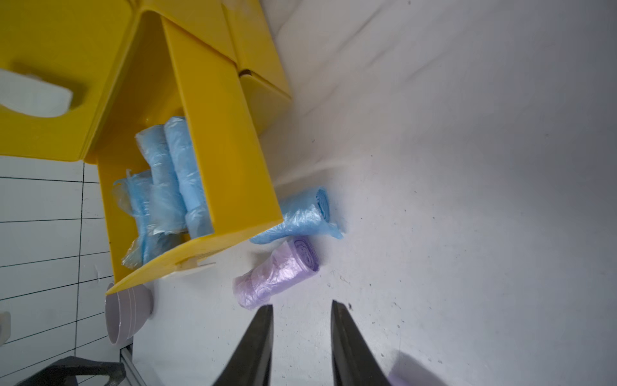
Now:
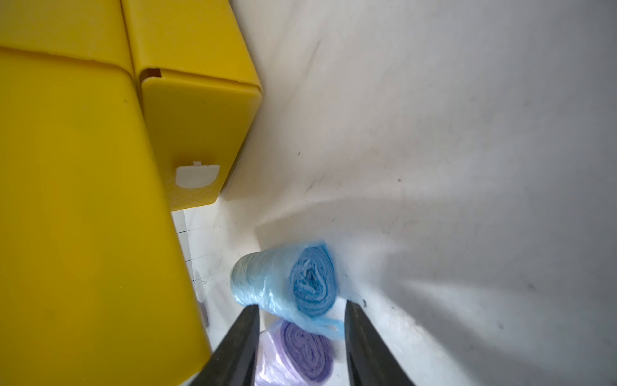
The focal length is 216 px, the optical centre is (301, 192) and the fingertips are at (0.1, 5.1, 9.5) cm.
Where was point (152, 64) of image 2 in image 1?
[249, 68]
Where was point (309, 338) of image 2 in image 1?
[306, 251]
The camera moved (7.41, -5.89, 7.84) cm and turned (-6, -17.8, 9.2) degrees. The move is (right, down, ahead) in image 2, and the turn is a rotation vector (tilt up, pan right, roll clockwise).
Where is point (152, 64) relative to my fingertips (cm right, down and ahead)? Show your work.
Match in image 1: (249, 68)
Lens distortion: small
With the camera's turn undone = (249, 68) rotated by (6, 17.8, -9.2) degrees = (294, 47)
Shift in x = 294 − 152 = 142 px
Pixels from centre = 294 − 301 = -7 px
Depth = (focal length × move right − pixels from centre × move ahead) / shift = (216 × 7.41 − (-7) × 7.84) / 142 = (1600.56 − (-54.88)) / 142 = 1655.44 / 142 = 11.7 cm
Right of the camera ≈ -8.1 cm
Down from the camera ≈ -6.5 cm
Offset = (right, down, depth) − fingertips = (-8.1, -6.5, 11.7) − (0.1, 5.1, 9.5) = (-8.2, -11.6, 2.2) cm
Between the fingers? no
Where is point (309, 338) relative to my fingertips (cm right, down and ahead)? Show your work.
Match in image 1: (306, 251)
Lens distortion: small
With the camera's turn undone = (306, 251) rotated by (6, 17.8, -9.2) degrees = (383, 223)
Shift in y = 223 − 338 = -115 px
Pixels from centre = 223 − 192 = 31 px
Depth = (focal length × move down − pixels from centre × move ahead) / shift = (216 × (-5.89) − 31 × 7.84) / (-115) = (-1272.24 − 243.04) / (-115) = -1515.28 / (-115) = 13.2 cm
Right of the camera ≈ 0.5 cm
Down from the camera ≈ 8.3 cm
Offset = (right, down, depth) − fingertips = (0.5, 8.3, 13.2) − (0.1, 5.1, 9.5) = (0.4, 3.2, 3.7) cm
Between the fingers? no
